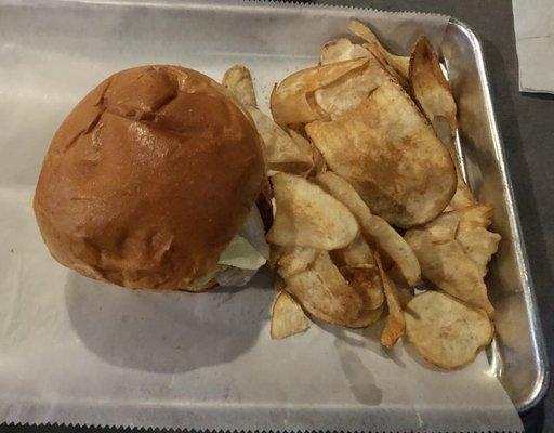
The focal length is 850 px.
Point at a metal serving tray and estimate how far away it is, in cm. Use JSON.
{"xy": [496, 191], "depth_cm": 51.7}
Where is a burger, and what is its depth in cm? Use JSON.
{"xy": [155, 184], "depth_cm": 40.0}
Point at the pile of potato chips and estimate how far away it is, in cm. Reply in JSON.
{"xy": [372, 199], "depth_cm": 48.4}
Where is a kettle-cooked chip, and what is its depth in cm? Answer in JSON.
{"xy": [390, 157], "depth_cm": 47.9}
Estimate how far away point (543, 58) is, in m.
0.602
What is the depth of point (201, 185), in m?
0.407
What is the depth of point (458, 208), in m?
0.503
